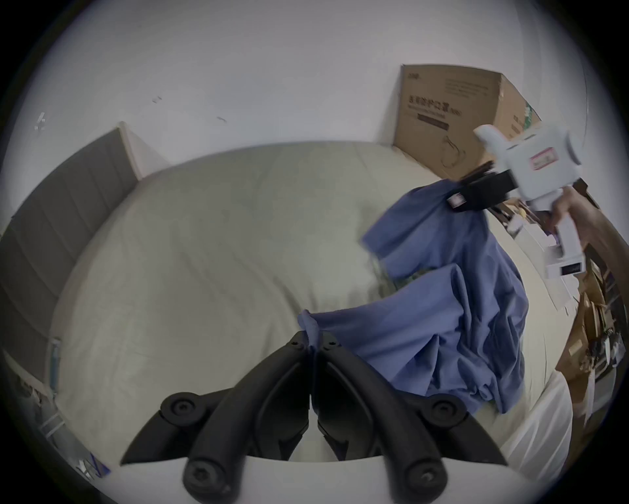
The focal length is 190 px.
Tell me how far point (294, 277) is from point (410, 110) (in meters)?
0.997

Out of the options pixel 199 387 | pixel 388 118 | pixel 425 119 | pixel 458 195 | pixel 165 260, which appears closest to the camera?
pixel 199 387

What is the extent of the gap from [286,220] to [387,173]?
414 millimetres

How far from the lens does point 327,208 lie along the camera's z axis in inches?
15.96

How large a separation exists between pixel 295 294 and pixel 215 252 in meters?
0.173

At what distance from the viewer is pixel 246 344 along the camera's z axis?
207 millimetres

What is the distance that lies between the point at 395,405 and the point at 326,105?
41.37 inches

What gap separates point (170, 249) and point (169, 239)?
0.128 ft

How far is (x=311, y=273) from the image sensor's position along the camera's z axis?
11.22 inches

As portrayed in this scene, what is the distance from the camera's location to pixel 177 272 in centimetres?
27.8

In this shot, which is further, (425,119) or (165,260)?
(425,119)

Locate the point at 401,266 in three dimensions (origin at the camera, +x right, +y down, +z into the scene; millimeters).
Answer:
(125, 21, 250)

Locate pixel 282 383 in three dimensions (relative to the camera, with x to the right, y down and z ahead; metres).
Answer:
(-0.012, 0.051, 0.060)

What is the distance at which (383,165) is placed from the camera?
0.626 m

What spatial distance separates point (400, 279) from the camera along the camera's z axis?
25.7cm

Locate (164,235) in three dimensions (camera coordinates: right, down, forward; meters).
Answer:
(-0.358, -0.042, 0.349)

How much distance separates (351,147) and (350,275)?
721 millimetres

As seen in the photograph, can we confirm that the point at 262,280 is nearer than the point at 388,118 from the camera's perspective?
Yes

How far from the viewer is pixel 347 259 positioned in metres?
0.304

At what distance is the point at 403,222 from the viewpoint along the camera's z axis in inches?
10.43

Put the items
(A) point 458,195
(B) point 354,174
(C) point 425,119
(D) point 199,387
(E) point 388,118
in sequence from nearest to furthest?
1. (D) point 199,387
2. (A) point 458,195
3. (B) point 354,174
4. (C) point 425,119
5. (E) point 388,118

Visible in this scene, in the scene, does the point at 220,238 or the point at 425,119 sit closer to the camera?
the point at 220,238

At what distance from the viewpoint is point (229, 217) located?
385 millimetres
